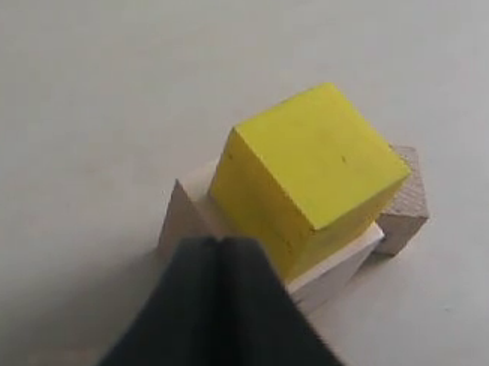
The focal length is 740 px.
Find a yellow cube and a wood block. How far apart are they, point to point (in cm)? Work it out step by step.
Yellow cube: at (305, 176), depth ≈ 32.1 cm
Wood block: at (402, 219), depth ≈ 43.0 cm
Offset in the image plane ≈ 7.9 cm
Depth offset = 43.0 - 32.1 = 10.9 cm
Distance = sqrt(offset in the image plane^2 + depth offset^2) = sqrt(7.9^2 + 10.9^2) = 13.5 cm
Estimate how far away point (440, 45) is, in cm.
59.1
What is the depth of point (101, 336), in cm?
40.3
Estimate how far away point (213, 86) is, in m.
0.524
